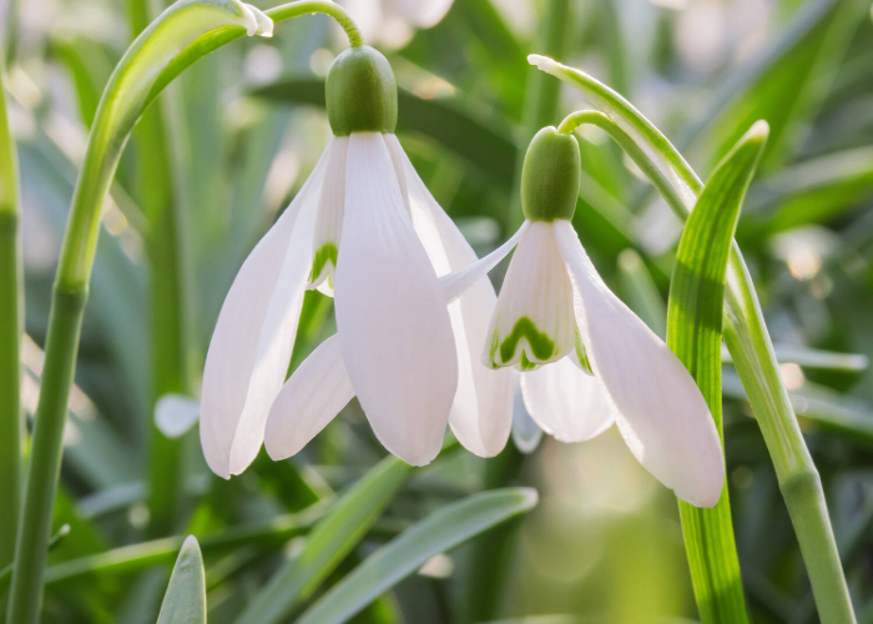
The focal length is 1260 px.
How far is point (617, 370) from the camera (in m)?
0.08
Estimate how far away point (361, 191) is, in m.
0.09
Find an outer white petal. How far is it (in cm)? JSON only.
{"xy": [257, 335], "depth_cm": 9.0}
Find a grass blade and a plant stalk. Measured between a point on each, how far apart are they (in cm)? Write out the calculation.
Grass blade: at (705, 362), depth ≈ 9.0 cm
Plant stalk: at (743, 351), depth ≈ 9.0 cm
Difference in the image plane ≈ 0.3 cm
Depth difference = 9.0 − 9.0 = 0.0 cm
Straight-line distance = √(difference in the image plane² + depth difference²) = √(0.3² + 0.0²) = 0.3 cm
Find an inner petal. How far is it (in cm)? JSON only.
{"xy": [329, 221], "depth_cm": 9.3}
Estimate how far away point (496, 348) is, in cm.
9.0
